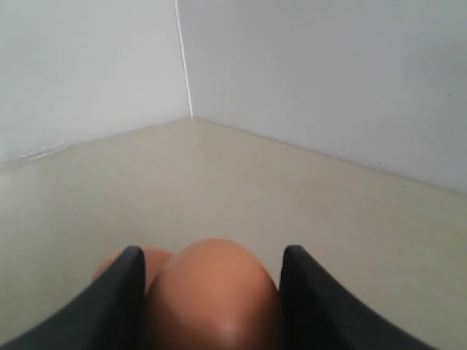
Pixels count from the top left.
Q1. how far the brown egg near column 214, row 303 from gripper fingers
A1. 2.8 cm

